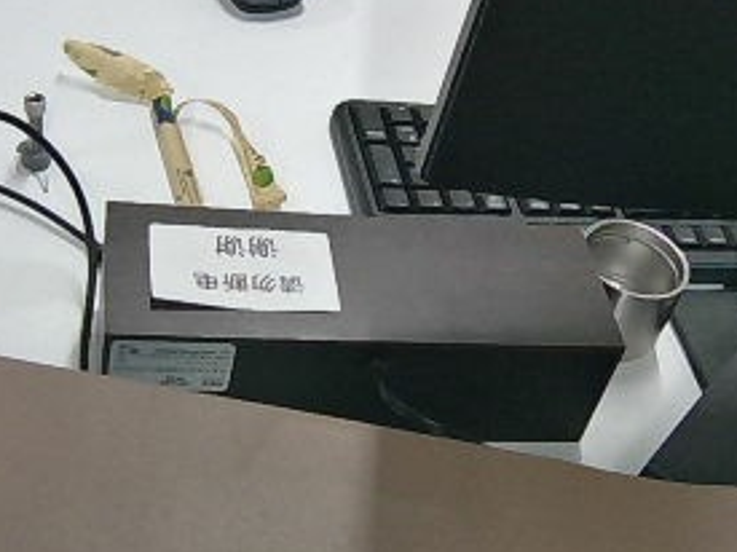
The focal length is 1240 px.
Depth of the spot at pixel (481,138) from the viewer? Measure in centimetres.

47.8

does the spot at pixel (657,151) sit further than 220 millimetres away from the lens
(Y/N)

Y

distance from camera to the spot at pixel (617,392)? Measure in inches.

24.6

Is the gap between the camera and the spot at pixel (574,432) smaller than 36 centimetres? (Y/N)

N

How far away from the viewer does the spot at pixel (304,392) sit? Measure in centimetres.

53.8

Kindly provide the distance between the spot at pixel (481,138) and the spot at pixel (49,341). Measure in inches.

9.0

